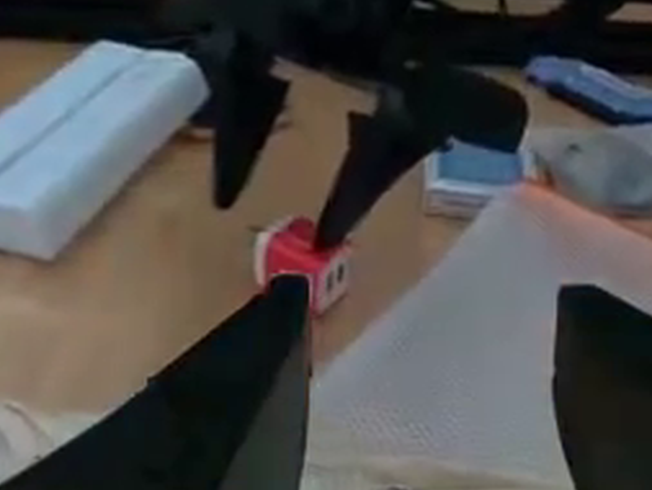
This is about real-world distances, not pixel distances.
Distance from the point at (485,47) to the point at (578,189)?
Approx. 8 inches
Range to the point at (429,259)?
Approx. 18 inches
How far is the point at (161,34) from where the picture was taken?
Approx. 27 inches
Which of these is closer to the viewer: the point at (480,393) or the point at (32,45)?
The point at (480,393)
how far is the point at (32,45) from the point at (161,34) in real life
Approx. 4 inches
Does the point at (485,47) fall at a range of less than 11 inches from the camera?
No
